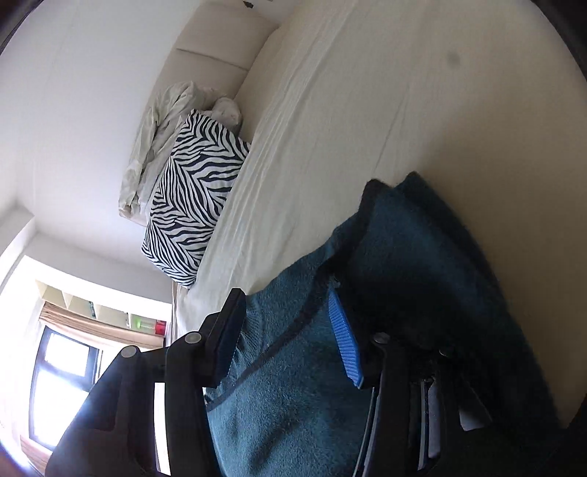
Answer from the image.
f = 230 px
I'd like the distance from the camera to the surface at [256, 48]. 121.7 cm
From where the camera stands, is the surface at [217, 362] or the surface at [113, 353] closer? The surface at [217, 362]
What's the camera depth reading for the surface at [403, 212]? 10.3 cm
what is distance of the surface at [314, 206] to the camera 21.2 cm
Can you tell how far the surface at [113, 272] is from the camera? 202.3 cm
